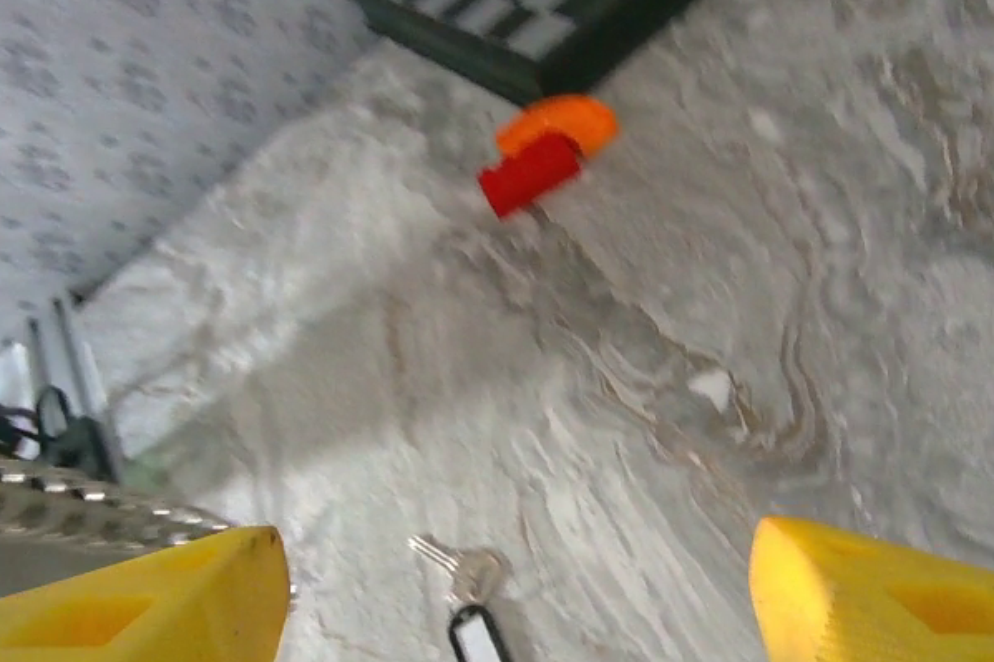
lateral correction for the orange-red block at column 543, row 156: Right by 2.1 cm.
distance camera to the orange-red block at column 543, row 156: 42.8 cm.
